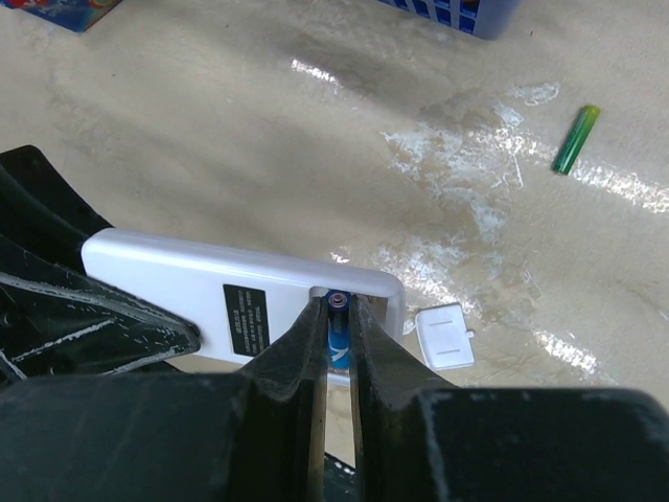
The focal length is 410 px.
Relative to the camera, the point at x=95, y=62 sits at a depth of 35.7 cm.
The estimated depth of the blue battery seen at x=337, y=333 from the camera is 14.0 cm.
The blue battery seen at x=337, y=333 lies at a distance from the point at x=455, y=355 of about 19.8 cm.
For the point at x=622, y=63 versus the point at x=98, y=150, closer to the camera is the point at x=622, y=63.
Along the camera's viewing axis, the point at x=638, y=322 is 27.3 cm out.
The z-distance from the camera to the point at x=455, y=355 is 31.1 cm.
The distance separating the point at x=98, y=150 and the point at x=638, y=322 is roughly 45.6 cm.
The depth of the point at x=450, y=367 is 31.4 cm.
